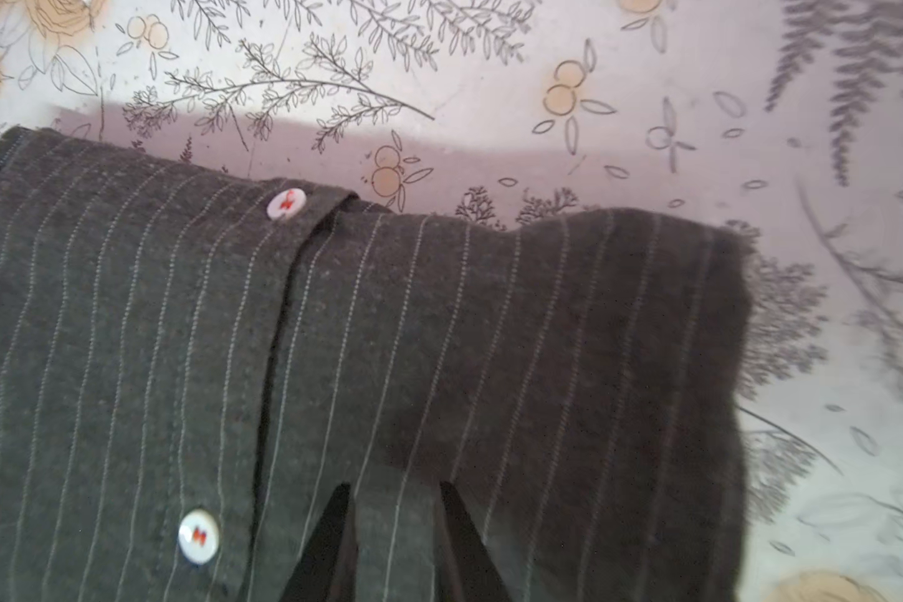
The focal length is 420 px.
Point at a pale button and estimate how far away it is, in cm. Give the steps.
Location: (199, 526)
Opposite edges: (198, 509), (198, 564)
Size in pixels = 564 - 509 = 55 px
Physical size ≈ 1.3 cm
Depth = focal length · physical size / size in pixels = 420 · 1.3 / 55 = 9.9 cm
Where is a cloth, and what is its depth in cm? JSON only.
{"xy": [141, 352], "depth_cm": 11.1}
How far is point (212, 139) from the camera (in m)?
0.16
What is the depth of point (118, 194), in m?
0.12
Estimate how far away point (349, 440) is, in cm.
10.2
